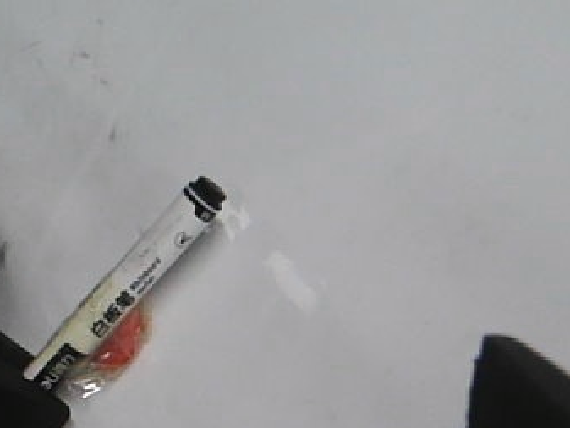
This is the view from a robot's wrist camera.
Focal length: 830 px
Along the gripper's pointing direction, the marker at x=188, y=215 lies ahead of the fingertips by 17.3 centimetres.
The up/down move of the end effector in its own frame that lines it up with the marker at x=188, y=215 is 4.8 centimetres down.
